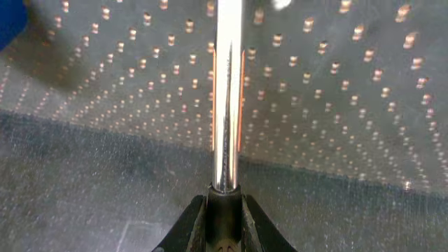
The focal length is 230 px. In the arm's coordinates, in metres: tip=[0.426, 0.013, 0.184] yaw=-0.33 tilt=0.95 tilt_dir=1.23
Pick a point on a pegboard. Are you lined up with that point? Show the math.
Pegboard: at (336, 91)
Where the gripper would land if lowered straight down: (223, 198)
Gap right in the image: about 0.077 m
Gap up in the image: about 0.077 m
Image right, in the arm's axes = (cos(yaw), sin(yaw)) = (cos(-0.33), sin(-0.33)) = (0.946, -0.324)
Image up, in the arm's axes = (-sin(yaw), cos(yaw)) = (0.324, 0.946)
Move = gap right * image right + gap up * image up = 0.077 * (0.946, -0.324) + 0.077 * (0.324, 0.946) = (0.098, 0.048) m
New position = tip + move = (0.426, 0.013) + (0.098, 0.048) = (0.524, 0.061) m
Distance to move = sqrt(0.098^2 + 0.048^2) = 0.109 m
Lined up (within 0.02 m)? 0.109 >= 0.02, so no
